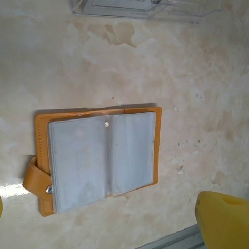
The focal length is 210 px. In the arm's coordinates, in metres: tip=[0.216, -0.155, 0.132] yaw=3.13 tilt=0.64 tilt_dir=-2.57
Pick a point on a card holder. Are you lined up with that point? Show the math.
Card holder: at (100, 159)
Spot straight below the gripper: (31, 147)
Gap right in the image ≈ 0.071 m
Gap up in the image ≈ -0.019 m
Image right, in the arm's axes = (cos(yaw), sin(yaw)) = (cos(3.13), sin(3.13)) = (-1.000, 0.012)
Image up, in the arm's axes = (-sin(yaw), cos(yaw)) = (-0.012, -1.000)
Move = gap right × image right + gap up × image up = 0.071 × (-1.000, 0.012) + (-0.019) × (-0.012, -1.000) = (-0.071, 0.020) m
New position = tip + move = (0.216, -0.155) + (-0.071, 0.020) = (0.145, -0.135) m
Distance to move = √((-0.071)² + 0.020²) = 0.074 m
Lined up (within 0.02 m)? 0.074 ≥ 0.02, so no
